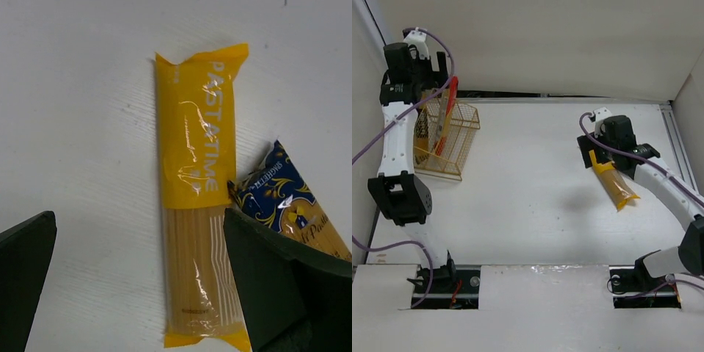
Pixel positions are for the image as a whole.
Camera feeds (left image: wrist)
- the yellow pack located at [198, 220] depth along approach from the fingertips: 6.7 centimetres
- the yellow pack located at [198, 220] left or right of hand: right
